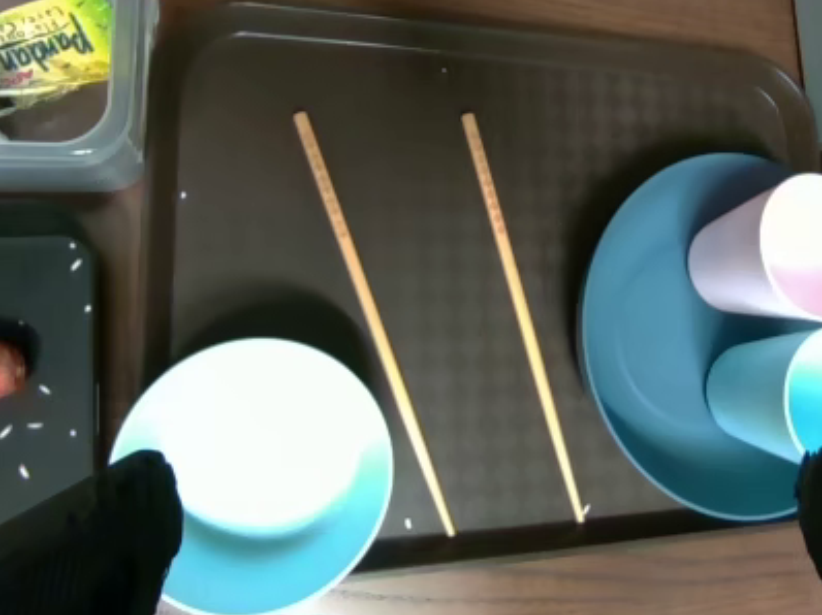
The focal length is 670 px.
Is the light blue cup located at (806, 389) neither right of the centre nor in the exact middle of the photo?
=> no
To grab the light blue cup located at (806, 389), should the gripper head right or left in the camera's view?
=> right
